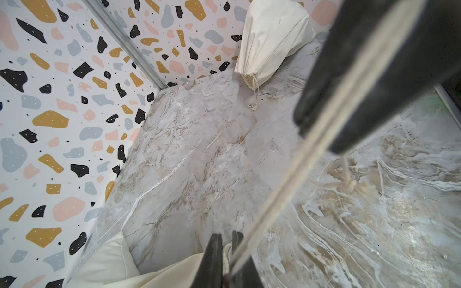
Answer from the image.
Input: The gripper should point straight at the cream cloth drawstring soil bag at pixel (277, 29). How far must it move in each in-plane direction?
Output: 11.5 centimeters right, 15.2 centimeters up
Input: By how much, and which way, is the pale drawstring at pixel (253, 106) off to the side of the gripper?
Output: 6.4 centimeters right
